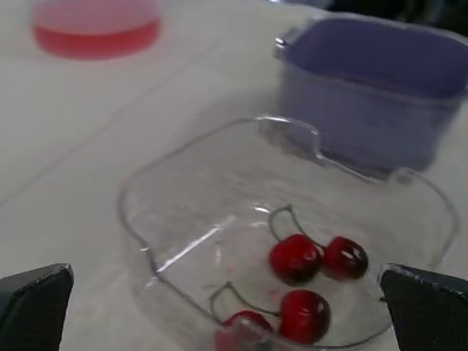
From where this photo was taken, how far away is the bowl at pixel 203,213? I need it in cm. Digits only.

33.0

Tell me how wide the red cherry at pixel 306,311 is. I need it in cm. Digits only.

2.7

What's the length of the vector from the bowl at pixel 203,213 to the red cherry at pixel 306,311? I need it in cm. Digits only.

11.3

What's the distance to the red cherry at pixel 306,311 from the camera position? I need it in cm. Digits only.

25.0

